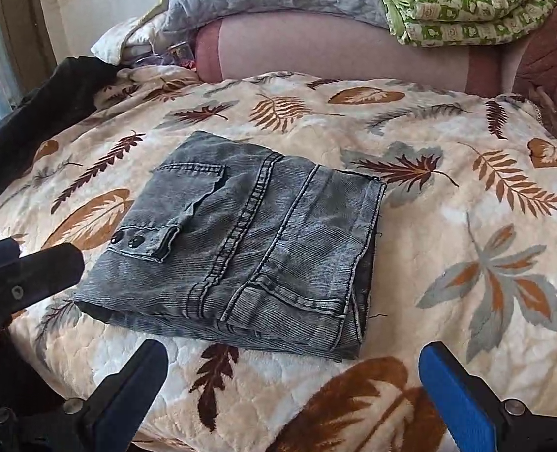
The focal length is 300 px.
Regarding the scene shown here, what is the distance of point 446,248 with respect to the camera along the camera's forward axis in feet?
0.79

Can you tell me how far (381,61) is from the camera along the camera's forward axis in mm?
596

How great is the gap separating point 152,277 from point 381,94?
53.3cm

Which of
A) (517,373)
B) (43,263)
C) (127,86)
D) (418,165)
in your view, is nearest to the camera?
(43,263)

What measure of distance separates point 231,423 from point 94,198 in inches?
13.50

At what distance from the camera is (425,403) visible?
0.509ft

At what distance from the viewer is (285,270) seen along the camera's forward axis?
205 millimetres

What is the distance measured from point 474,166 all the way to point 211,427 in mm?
412

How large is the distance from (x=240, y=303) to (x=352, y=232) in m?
0.11

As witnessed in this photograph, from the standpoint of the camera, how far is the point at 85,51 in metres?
1.01

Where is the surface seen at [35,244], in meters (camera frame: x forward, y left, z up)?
(0.304, 0.321, -0.015)

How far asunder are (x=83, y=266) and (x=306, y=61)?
68.8cm

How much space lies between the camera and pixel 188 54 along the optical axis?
28.35 inches

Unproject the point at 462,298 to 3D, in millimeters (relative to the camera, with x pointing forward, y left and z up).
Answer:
(202, -145, -55)

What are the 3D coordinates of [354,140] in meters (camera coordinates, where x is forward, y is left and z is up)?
(0.379, -0.098, 0.114)

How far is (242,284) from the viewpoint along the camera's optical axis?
187 millimetres

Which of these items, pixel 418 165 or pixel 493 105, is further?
pixel 493 105

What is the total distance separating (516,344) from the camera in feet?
0.54

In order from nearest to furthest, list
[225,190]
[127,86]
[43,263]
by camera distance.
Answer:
[43,263]
[225,190]
[127,86]

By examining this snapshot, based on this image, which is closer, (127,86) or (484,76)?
(484,76)

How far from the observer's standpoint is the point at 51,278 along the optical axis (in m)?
0.09

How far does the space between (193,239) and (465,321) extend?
0.21 meters

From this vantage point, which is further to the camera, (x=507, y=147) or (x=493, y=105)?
(x=493, y=105)
